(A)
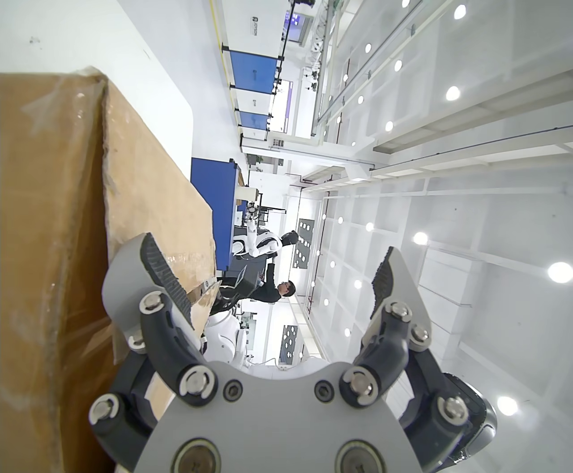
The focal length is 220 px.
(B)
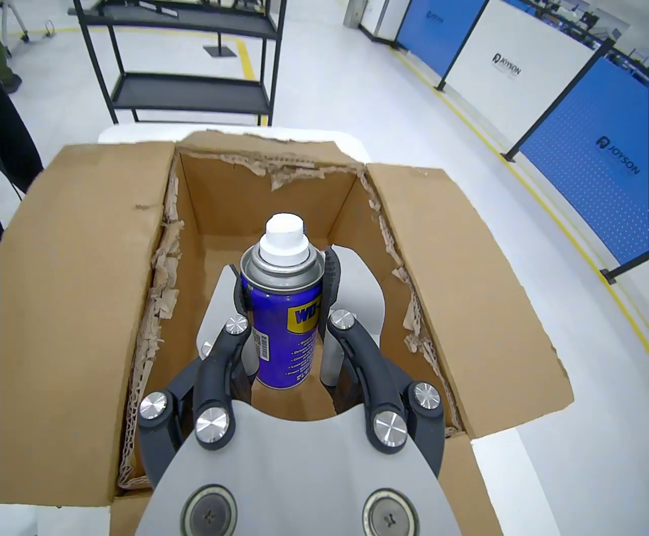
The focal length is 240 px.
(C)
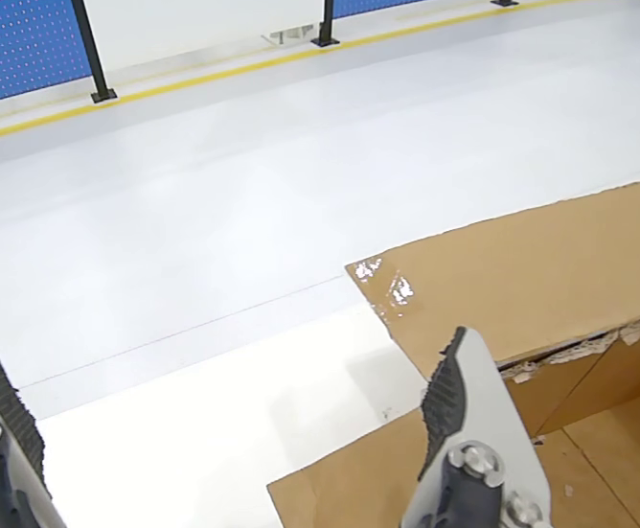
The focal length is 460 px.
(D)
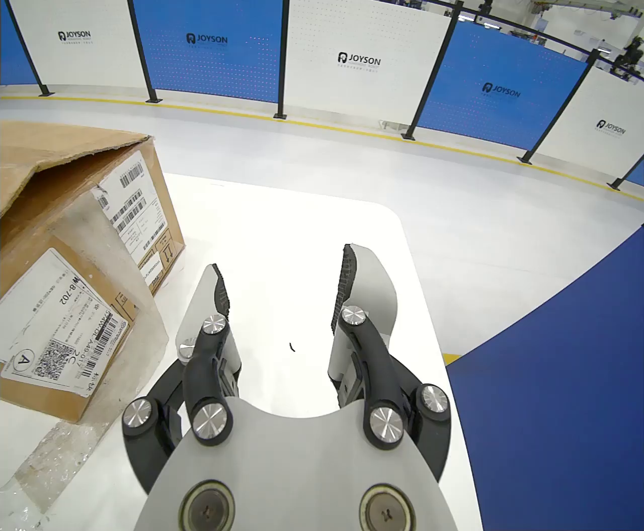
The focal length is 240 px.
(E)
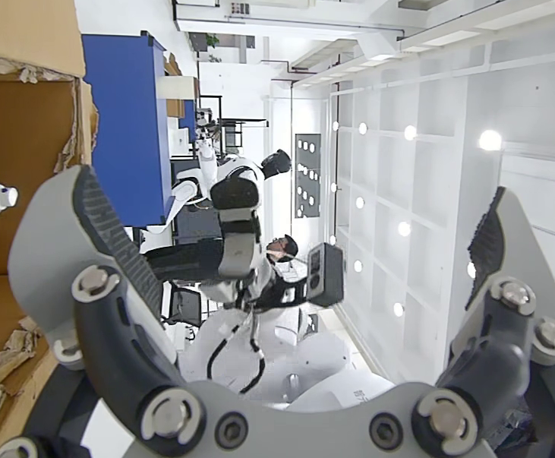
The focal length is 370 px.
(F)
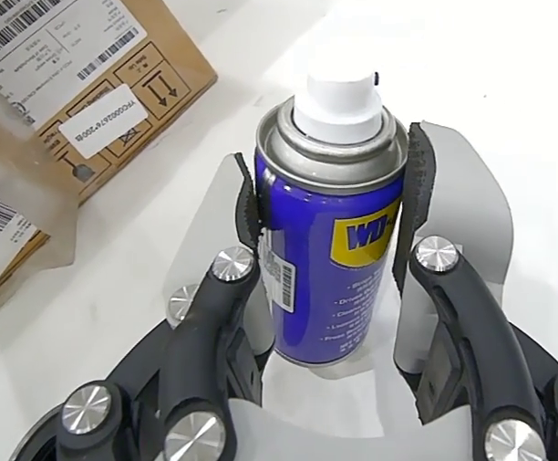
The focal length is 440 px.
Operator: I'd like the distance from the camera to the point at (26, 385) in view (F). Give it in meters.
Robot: 0.27 meters
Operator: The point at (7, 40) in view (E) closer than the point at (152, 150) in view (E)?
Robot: Yep
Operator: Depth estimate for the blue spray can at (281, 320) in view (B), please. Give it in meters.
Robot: 0.12 meters
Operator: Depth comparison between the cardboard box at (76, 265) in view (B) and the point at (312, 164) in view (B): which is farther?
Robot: The point at (312, 164) in view (B)
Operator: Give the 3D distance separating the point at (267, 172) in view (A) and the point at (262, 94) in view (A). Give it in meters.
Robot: 4.54 meters
